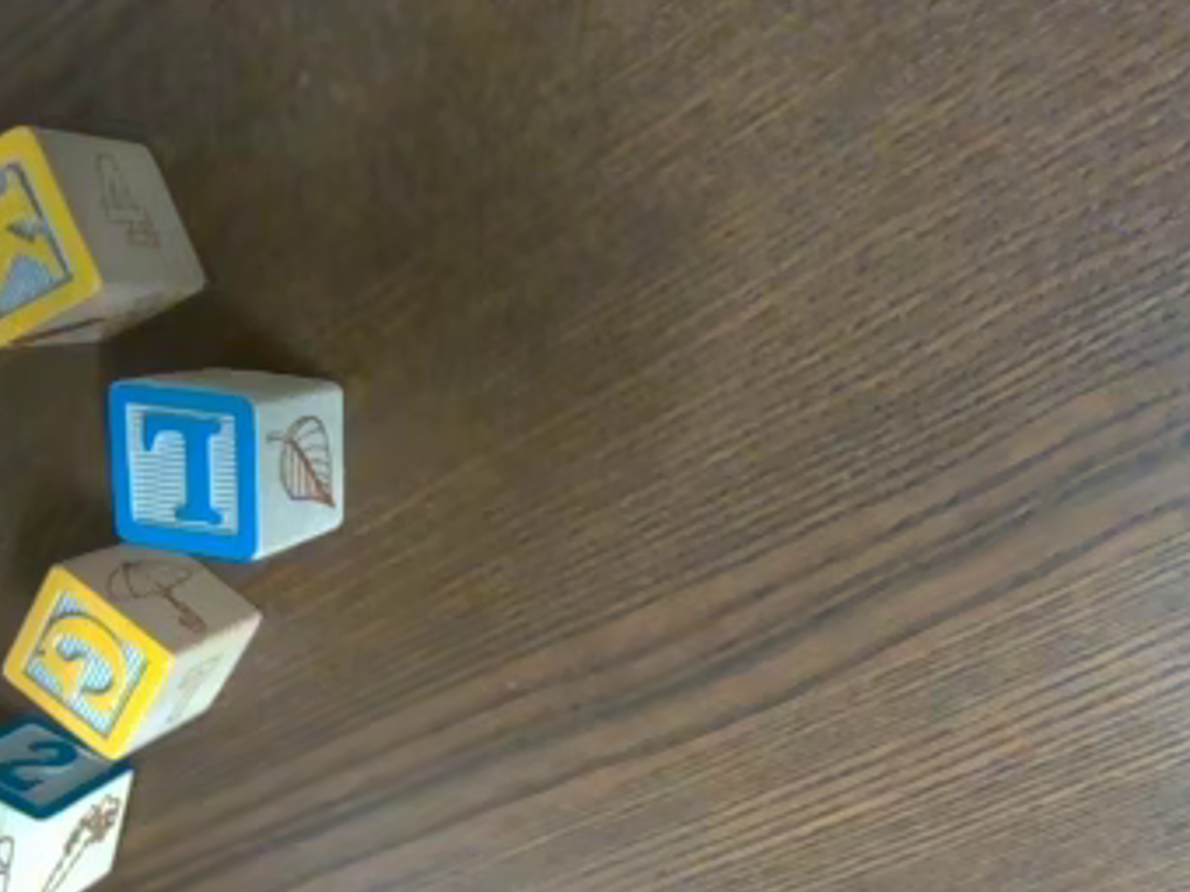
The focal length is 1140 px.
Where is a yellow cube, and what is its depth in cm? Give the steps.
Location: (134, 634)
Edges: (43, 588), (212, 700)
Span in pixels = sqrt((212 - 43)**2 + (700 - 588)**2) = 203 px
Physical span ~ 4.0 cm
Distance from the camera = focal length * physical span / span in pixels = 1140 * 4.0 / 203 = 22.5 cm
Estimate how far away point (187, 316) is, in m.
0.232
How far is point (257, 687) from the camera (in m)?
0.251
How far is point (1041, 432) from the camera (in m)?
0.200
